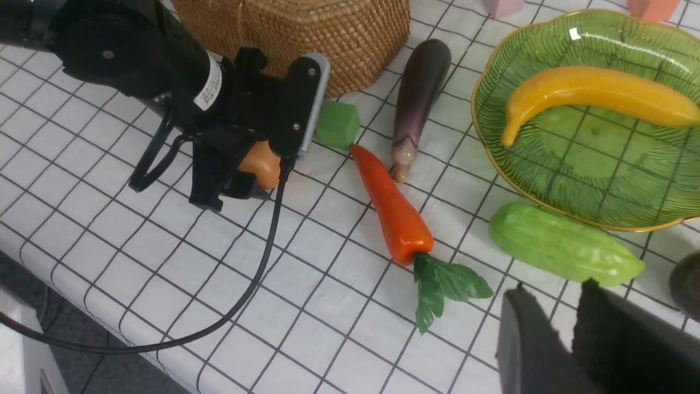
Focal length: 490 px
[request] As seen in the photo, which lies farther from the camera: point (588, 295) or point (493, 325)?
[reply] Point (493, 325).
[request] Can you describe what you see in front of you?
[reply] I see a table covered with a white cloth with a dark grid pattern, with several fruits and vegetables that look like toys or models laid out on it. There is also a woven basket at the top and a green dish with a gold rim at the upper right. A black gripper with a cable reaches in from the upper left, and another dark part shows at the lower right.
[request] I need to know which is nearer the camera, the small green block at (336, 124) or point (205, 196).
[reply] Point (205, 196).
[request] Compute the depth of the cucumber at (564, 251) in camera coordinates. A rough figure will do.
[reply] 0.41 m.
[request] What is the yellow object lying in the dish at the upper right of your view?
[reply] A banana, probably a fake one
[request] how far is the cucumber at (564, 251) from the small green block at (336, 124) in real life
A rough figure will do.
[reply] 0.24 m.
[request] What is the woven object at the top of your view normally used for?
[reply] Holding or carrying things
